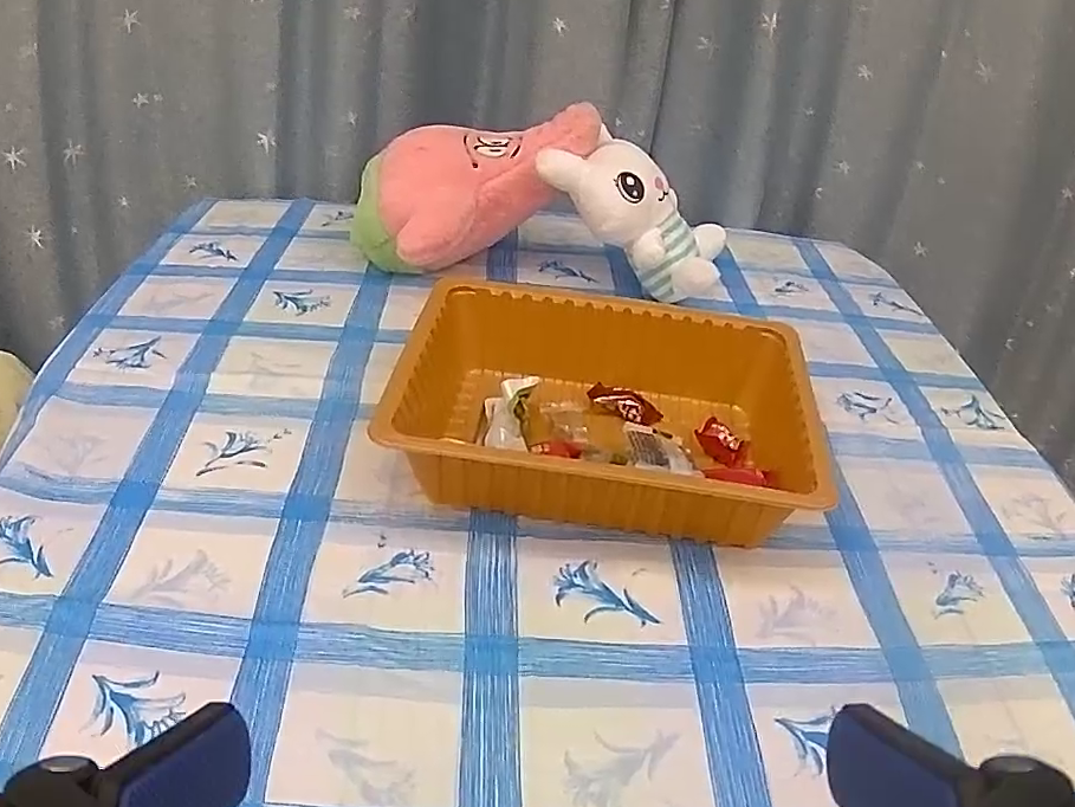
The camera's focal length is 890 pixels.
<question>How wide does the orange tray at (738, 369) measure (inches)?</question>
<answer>The orange tray at (738, 369) is roughly 10.8 in across.</answer>
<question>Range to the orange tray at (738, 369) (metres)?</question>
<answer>From where the picture was taken, the orange tray at (738, 369) is about 0.653 m away.</answer>
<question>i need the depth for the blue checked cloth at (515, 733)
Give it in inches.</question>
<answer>The z-distance from the camera to the blue checked cloth at (515, 733) is 16.5 in.</answer>
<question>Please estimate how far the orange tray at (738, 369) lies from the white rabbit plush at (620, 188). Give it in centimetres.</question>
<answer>A string stretched from the orange tray at (738, 369) to the white rabbit plush at (620, 188) would measure 20.8 cm.</answer>
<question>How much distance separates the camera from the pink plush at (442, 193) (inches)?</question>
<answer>Looking through the camera, the pink plush at (442, 193) is about 29.2 in away.</answer>
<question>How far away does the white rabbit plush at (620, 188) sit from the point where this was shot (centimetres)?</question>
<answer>The estimated depth of the white rabbit plush at (620, 188) from the camera is 73.8 cm.</answer>
